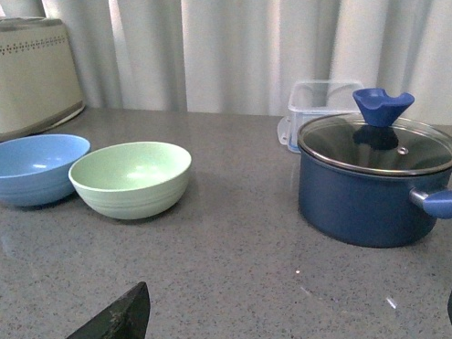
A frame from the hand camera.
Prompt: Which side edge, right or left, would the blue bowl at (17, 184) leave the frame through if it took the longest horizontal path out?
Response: right

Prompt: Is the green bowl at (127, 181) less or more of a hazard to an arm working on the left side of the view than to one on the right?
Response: more

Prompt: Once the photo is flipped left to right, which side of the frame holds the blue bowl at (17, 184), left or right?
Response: right

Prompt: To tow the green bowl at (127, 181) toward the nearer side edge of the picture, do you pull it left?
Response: yes

